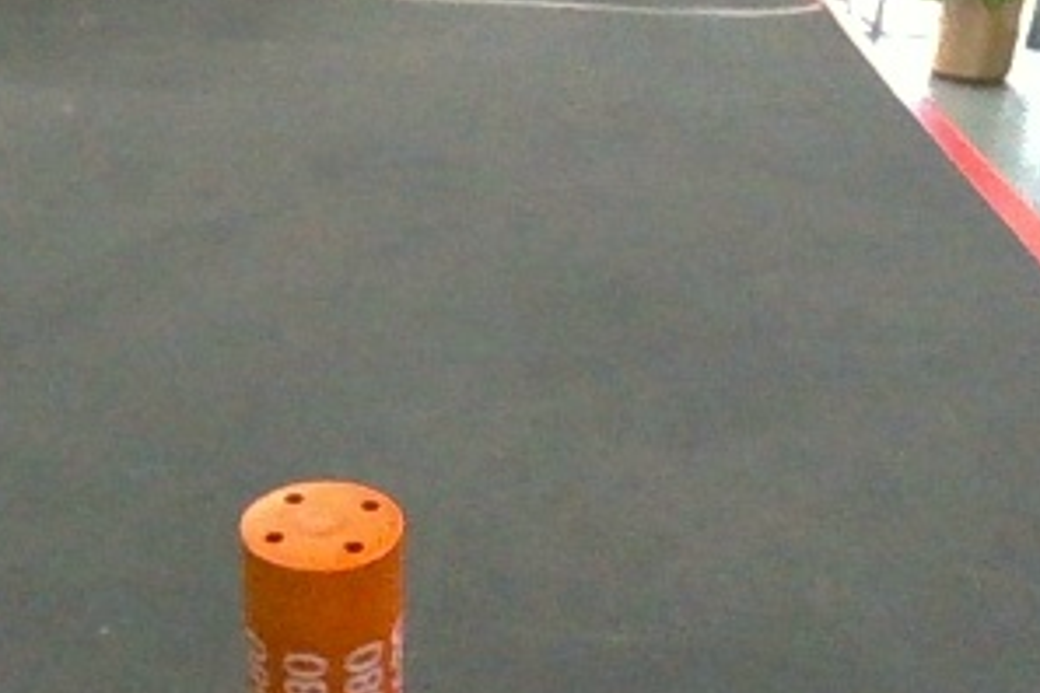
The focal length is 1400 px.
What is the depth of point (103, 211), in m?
0.749
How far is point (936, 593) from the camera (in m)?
0.482
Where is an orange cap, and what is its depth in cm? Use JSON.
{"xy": [327, 635], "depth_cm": 36.7}
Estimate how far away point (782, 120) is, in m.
0.907
